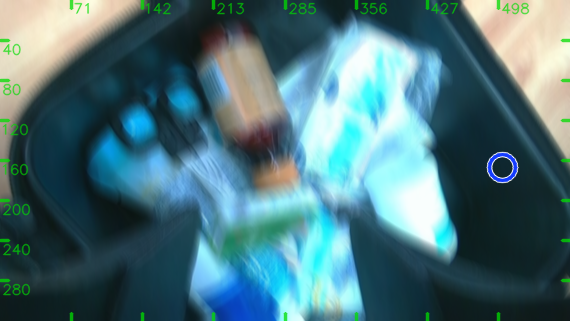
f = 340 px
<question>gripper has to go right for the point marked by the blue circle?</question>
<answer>Yep.</answer>
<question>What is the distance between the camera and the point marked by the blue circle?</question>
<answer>About 0.223 m.</answer>
